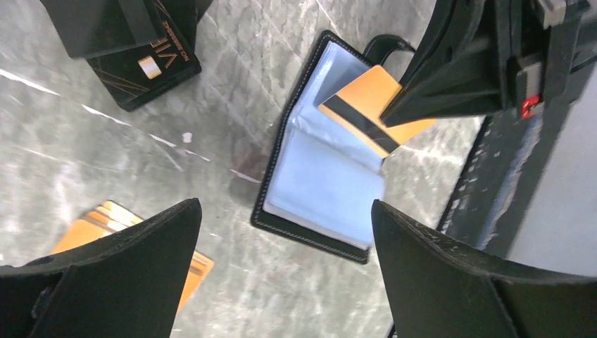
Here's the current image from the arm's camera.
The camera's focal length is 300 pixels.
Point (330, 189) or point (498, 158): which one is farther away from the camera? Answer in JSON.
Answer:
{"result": "point (498, 158)"}
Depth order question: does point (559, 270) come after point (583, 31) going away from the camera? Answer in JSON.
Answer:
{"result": true}
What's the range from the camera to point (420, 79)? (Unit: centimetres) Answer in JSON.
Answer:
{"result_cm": 18.9}
